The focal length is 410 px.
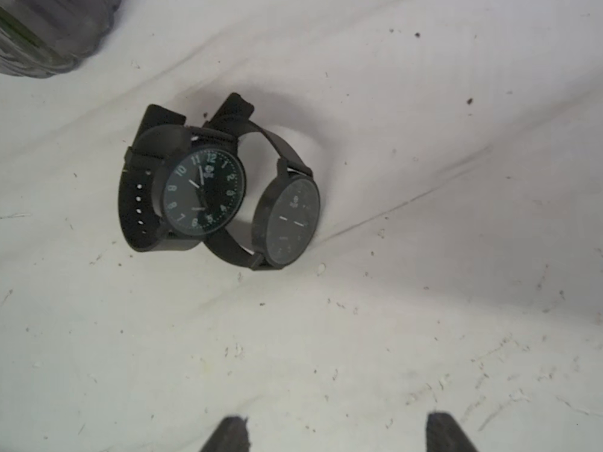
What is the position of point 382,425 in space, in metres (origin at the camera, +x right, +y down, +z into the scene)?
(0.036, 0.081, 0.180)

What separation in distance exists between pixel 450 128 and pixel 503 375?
4.23 inches

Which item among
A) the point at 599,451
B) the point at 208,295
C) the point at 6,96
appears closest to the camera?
the point at 599,451

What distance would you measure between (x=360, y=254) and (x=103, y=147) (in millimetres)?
160

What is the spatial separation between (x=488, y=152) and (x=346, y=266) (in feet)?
0.28

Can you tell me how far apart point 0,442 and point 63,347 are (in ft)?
0.18

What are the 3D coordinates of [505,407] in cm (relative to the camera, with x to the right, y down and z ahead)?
(8.6, 7.1, 16.8)

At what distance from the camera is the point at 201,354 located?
20.7cm

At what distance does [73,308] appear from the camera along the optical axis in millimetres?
230

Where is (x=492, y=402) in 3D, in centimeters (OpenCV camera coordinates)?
(8.2, 6.9, 17.0)

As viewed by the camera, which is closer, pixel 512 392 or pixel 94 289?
pixel 512 392

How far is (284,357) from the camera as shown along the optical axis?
0.20 meters

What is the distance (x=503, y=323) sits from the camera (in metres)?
0.17

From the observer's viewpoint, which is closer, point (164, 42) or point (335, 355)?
point (335, 355)

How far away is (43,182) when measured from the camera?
24.9 cm

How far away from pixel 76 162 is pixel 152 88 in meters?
0.06

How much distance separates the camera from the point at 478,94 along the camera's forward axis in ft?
0.63

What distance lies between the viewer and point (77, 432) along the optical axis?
0.713ft

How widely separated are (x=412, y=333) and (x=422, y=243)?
3.9 centimetres

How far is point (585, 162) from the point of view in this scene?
0.17m

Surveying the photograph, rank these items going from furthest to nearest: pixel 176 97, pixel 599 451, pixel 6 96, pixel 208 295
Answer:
pixel 6 96 → pixel 176 97 → pixel 208 295 → pixel 599 451

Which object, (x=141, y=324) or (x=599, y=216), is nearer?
(x=599, y=216)

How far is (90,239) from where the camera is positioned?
9.22 inches
